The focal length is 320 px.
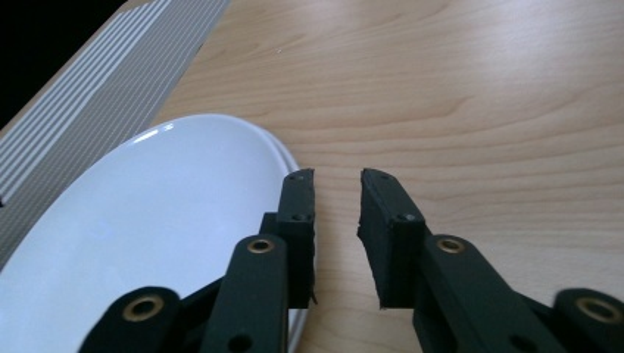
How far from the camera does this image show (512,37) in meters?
0.19

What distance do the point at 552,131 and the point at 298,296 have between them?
145 millimetres

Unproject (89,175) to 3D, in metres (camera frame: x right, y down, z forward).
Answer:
(-0.161, 0.000, 0.230)

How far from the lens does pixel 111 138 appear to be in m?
0.31

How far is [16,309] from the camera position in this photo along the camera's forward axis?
0.19m

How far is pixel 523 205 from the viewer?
136mm

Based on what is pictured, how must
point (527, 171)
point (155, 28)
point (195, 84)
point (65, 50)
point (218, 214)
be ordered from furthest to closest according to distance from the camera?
point (65, 50), point (155, 28), point (195, 84), point (218, 214), point (527, 171)

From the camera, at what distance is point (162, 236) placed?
7.91 inches

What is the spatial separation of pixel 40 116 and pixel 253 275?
51.7cm

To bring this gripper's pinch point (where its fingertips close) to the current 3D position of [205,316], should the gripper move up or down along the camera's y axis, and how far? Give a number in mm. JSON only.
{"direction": "down", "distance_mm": 23}

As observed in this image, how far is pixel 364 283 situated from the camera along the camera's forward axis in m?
0.14

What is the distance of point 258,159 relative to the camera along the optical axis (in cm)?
18.8

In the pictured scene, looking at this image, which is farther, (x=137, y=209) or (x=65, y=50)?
(x=65, y=50)

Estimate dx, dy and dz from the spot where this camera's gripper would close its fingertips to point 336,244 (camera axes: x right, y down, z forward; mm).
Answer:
(4, 28, 47)

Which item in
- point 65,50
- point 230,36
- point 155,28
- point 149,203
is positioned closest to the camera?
point 149,203

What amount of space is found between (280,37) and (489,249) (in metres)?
0.25

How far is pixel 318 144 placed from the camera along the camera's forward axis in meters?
0.20

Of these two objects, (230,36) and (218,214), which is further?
(230,36)

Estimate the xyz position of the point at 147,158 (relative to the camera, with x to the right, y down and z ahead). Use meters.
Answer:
(-0.117, -0.013, 0.229)

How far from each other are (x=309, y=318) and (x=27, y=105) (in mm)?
569

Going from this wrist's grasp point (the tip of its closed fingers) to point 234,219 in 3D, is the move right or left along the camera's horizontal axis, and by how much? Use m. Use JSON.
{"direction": "left", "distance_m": 0.053}

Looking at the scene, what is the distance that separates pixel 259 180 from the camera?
18.5 cm

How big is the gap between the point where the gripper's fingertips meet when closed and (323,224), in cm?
6.0

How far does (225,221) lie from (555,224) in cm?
16.1

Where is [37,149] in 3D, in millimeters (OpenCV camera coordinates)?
(-318, -31, 369)

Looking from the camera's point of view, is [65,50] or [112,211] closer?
[112,211]

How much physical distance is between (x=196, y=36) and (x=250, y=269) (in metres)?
0.38
